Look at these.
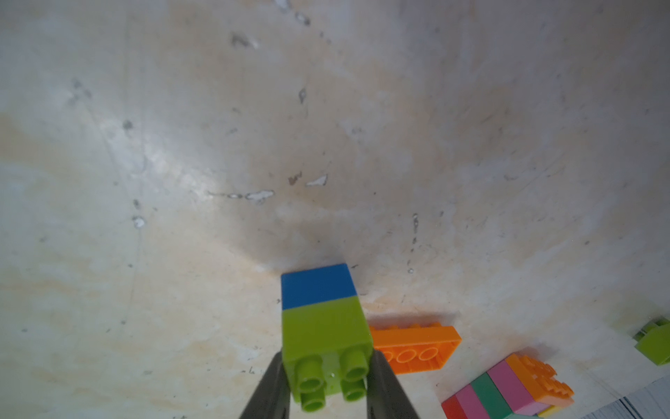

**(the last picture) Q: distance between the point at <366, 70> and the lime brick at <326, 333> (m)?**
Best guess: 0.076 m.

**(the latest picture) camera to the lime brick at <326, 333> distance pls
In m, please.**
Roughly 0.081 m from the viewpoint.

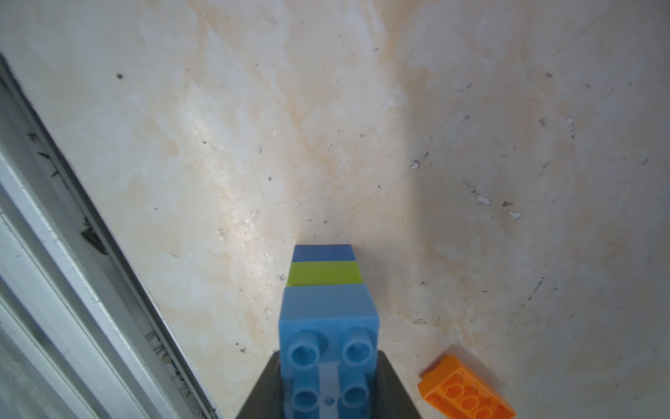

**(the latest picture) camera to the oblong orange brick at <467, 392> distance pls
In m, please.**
I'd estimate 0.155 m.

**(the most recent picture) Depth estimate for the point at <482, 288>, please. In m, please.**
It's 0.143 m away.

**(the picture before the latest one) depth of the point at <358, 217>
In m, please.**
Its depth is about 0.086 m.

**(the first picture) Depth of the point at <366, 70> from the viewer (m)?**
The camera is 0.061 m from the point at <366, 70>.

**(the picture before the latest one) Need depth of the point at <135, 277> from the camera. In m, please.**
Looks like 0.081 m.

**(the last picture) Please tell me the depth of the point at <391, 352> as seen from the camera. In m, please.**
About 0.153 m from the camera.

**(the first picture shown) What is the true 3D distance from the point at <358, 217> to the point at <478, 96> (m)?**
About 0.051 m, straight-line.

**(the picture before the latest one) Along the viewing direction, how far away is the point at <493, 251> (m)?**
Looks like 0.113 m.

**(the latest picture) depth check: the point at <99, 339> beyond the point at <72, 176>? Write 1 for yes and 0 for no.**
1

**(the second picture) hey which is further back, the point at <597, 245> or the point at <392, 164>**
The point at <597, 245> is deeper.

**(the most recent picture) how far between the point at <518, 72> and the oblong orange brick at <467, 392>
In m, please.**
Looks like 0.175 m.

